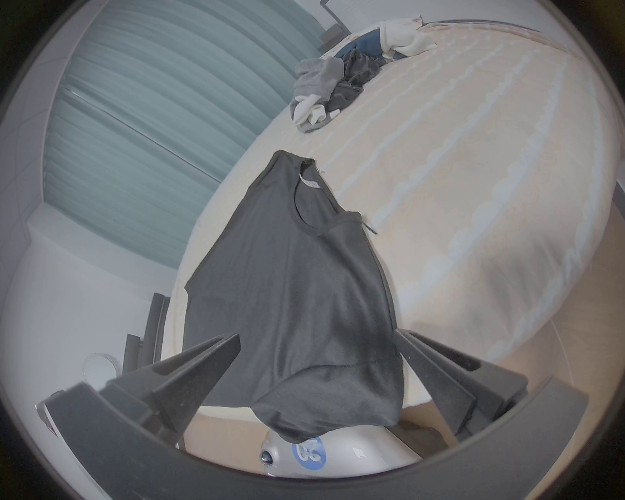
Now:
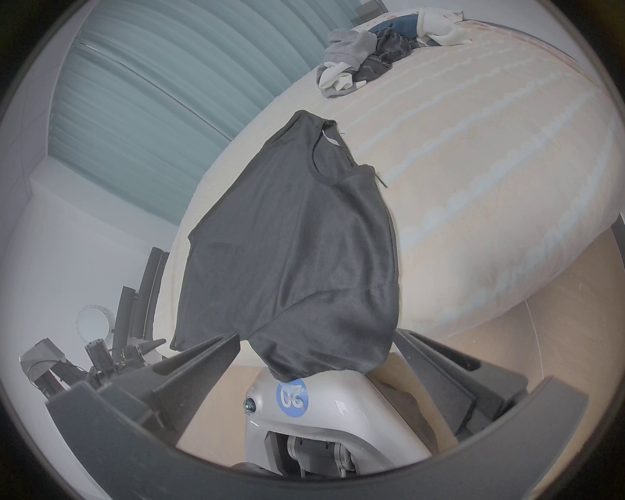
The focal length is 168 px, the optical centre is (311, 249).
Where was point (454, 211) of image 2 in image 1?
[457, 257]
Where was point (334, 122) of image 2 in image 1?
[312, 160]
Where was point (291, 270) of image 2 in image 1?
[285, 336]
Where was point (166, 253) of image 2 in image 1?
[167, 299]
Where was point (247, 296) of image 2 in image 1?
[245, 360]
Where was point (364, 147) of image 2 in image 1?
[346, 185]
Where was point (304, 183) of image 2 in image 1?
[288, 233]
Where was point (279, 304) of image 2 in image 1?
[277, 374]
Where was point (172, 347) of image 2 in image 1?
hidden
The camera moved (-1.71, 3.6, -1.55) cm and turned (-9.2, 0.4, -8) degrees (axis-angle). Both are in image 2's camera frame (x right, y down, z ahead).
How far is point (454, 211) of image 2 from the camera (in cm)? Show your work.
Match in image 1: (457, 257)
Lens distortion: too large to triangulate
Estimated depth: about 11.3 cm
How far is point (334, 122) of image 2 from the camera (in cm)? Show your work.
Match in image 1: (312, 160)
Lens distortion: too large to triangulate
Estimated depth: about 26.8 cm
